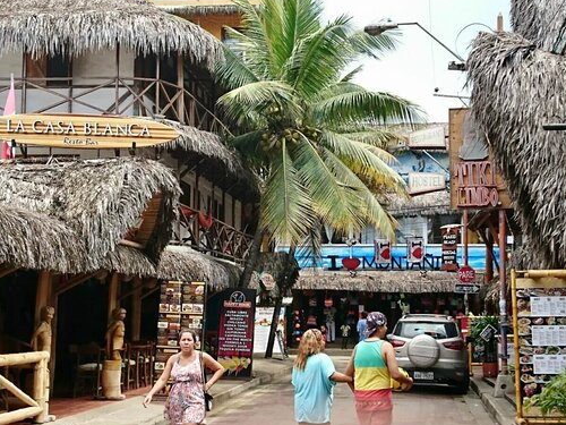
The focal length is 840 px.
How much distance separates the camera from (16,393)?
11.4 metres

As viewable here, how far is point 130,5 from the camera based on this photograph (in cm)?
2113

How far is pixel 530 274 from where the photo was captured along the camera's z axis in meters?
11.0

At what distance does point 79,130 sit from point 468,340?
11539 millimetres

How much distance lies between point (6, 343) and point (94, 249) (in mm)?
3465

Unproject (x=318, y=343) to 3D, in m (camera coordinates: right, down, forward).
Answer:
(0.34, 1.26, 8.08)

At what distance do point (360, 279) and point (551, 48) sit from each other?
21697mm

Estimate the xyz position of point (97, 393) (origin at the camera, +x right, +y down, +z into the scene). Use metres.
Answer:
(-3.47, 3.39, 15.76)

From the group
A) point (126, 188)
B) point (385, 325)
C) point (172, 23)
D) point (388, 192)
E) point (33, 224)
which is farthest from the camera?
point (388, 192)

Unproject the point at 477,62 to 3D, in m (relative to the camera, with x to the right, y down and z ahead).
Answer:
(2.98, -2.30, 13.00)

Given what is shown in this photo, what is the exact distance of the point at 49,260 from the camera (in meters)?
11.6

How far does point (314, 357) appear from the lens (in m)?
8.05

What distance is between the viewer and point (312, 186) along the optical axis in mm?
21684

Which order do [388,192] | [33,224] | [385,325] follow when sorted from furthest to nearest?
[388,192] > [33,224] > [385,325]

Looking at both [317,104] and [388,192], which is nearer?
[317,104]

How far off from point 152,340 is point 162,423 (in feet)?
24.5

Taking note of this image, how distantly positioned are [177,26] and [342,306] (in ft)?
62.9

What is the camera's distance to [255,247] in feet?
76.9

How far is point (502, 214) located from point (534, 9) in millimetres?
4967

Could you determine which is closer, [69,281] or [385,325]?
[385,325]

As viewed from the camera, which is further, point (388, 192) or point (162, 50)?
point (388, 192)

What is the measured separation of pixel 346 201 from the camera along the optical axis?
2178cm

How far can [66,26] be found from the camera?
19.7m
